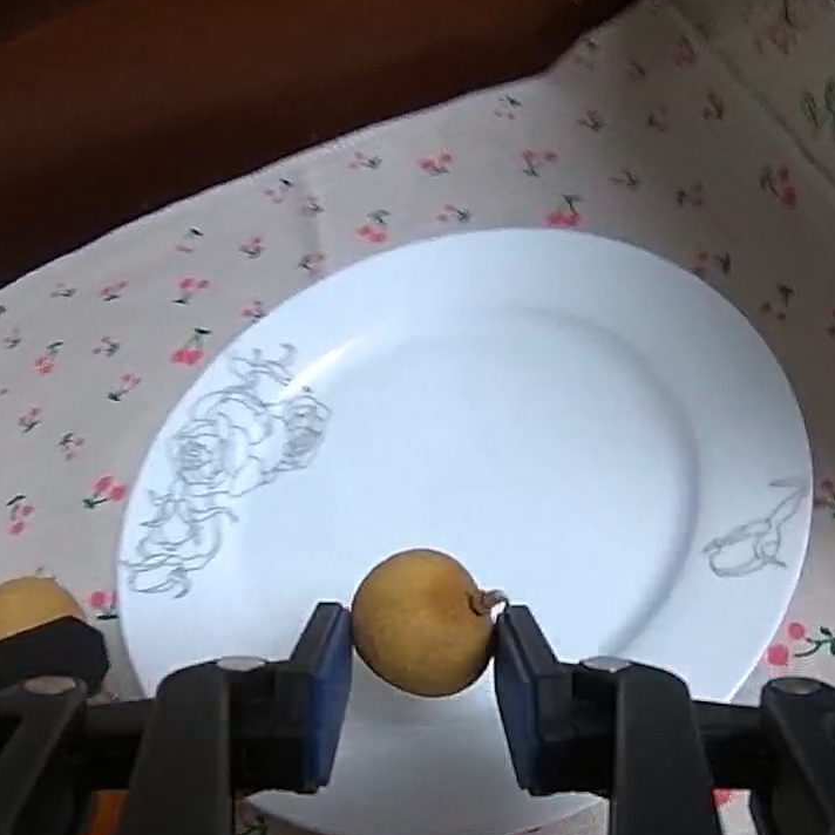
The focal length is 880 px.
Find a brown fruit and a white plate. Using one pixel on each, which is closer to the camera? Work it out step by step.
Brown fruit: at (419, 608), depth ≈ 14.1 cm
White plate: at (549, 407), depth ≈ 26.3 cm
Comparison: 14.1 < 26.3
Closer: brown fruit
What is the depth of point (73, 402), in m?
0.338
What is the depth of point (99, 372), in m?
0.343
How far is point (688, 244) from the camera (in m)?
0.294
